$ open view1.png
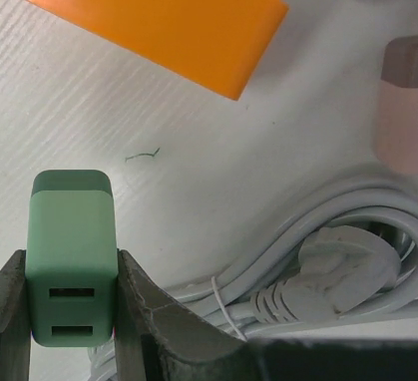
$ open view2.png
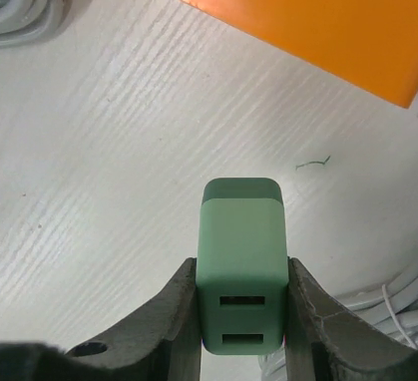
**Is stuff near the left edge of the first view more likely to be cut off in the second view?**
no

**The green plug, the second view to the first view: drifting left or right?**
left

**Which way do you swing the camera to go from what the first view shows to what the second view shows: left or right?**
left

